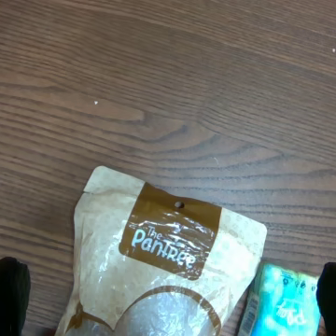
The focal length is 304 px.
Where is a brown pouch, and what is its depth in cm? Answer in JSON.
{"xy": [161, 261], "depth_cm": 22.7}
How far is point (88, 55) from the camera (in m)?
0.276
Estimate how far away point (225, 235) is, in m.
0.242
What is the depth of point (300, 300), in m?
0.233
